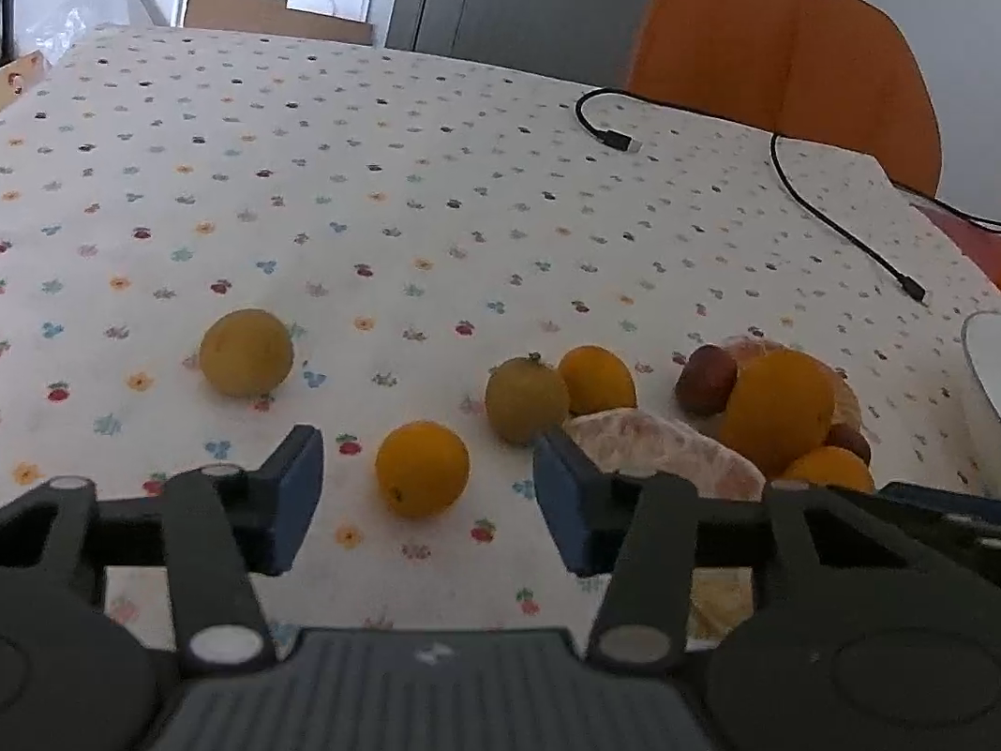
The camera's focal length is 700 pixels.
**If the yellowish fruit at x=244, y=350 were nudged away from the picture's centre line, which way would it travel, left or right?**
Left.

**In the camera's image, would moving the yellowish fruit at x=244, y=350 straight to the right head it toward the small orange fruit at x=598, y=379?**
Yes.

